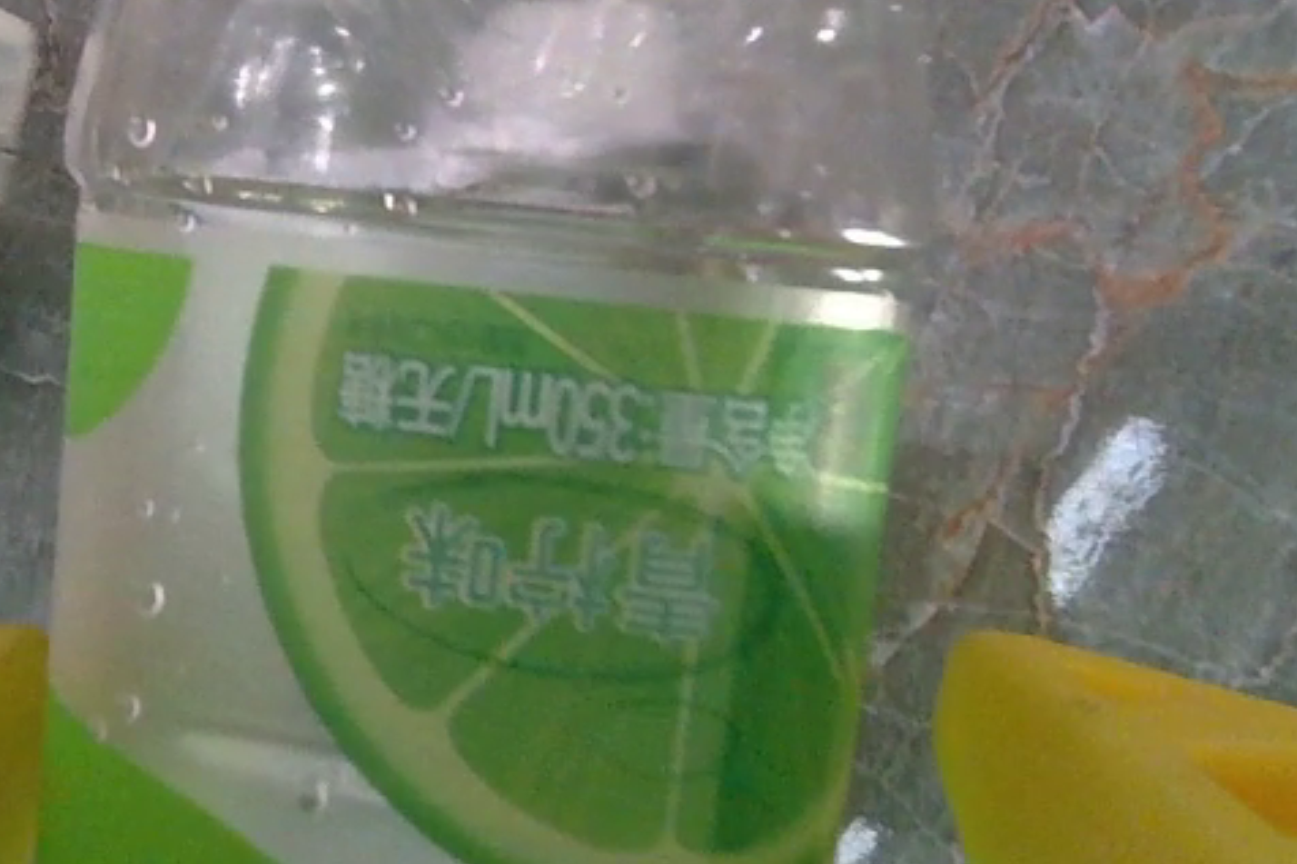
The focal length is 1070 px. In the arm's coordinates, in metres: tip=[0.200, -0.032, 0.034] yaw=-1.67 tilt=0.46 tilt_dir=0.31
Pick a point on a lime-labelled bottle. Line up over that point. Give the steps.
Lime-labelled bottle: at (366, 502)
Spot straight below the gripper: (500, 678)
Gap right in the image ≈ -0.002 m
Gap up in the image ≈ 0.023 m
Image right, in the arm's axes = (cos(yaw), sin(yaw)) = (cos(-1.67), sin(-1.67)) = (-0.099, -0.995)
Image up, in the arm's axes = (-sin(yaw), cos(yaw)) = (0.995, -0.099)
Move = gap right × image right + gap up × image up = -0.002 × (-0.099, -0.995) + 0.023 × (0.995, -0.099) = (0.023, 0.000) m
Goal = tip + move = (0.200, -0.032) + (0.023, 0.000) = (0.223, -0.032) m
Distance to move = √(0.023² + 0.000²) = 0.023 m
Lined up before the move (within 0.02 m)? 0.023 ≥ 0.02, so no
